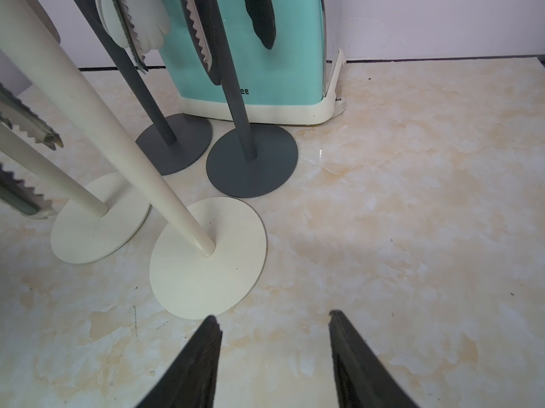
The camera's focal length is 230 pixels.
- What's the camera's distance to the point at x=90, y=335?
[A] 15.7 cm
[B] 38.4 cm
[C] 24.6 cm
[D] 60.1 cm
- C
- What's the camera's distance to the point at x=376, y=124?
[A] 34.6 cm
[B] 17.0 cm
- A
- What's the camera's distance to the point at x=516, y=72?
[A] 17.4 cm
[B] 36.2 cm
- B
- What's the camera's distance to the point at x=372, y=355?
[A] 7.2 cm
[B] 4.5 cm
- A
